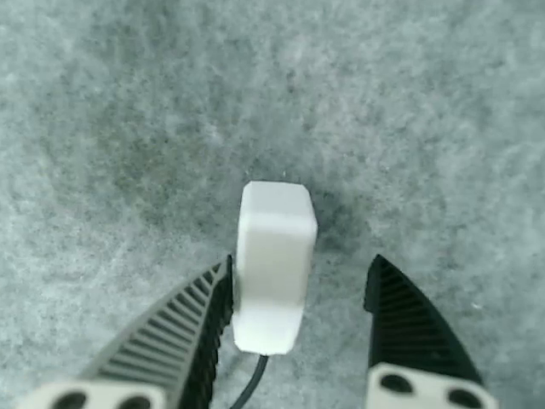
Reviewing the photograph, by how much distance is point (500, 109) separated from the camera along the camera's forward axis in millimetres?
111

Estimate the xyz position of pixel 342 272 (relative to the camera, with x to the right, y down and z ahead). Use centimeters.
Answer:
(2.7, 2.4, 13.2)

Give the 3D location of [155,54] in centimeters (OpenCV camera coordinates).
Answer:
(-3.1, -4.2, 11.2)

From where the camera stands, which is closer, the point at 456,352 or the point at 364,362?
the point at 456,352

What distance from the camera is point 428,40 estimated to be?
0.105 metres

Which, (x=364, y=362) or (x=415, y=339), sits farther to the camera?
(x=364, y=362)

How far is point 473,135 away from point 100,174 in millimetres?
116

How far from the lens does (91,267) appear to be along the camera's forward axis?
0.459 feet

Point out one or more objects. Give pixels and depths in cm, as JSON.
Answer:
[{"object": "grey counter", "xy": [129, 102], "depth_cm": 11.8}, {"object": "white socket block", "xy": [272, 256], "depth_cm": 10.5}]

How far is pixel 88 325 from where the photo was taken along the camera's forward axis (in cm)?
15.1

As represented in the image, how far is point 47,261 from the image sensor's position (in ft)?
0.462

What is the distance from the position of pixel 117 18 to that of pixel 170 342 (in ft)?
0.287

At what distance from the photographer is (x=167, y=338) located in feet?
0.288

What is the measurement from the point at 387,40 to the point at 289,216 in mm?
55

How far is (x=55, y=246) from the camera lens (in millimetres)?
138

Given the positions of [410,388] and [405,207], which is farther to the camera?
[405,207]

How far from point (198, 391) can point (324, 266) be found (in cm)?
6.2

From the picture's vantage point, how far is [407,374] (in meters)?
0.075
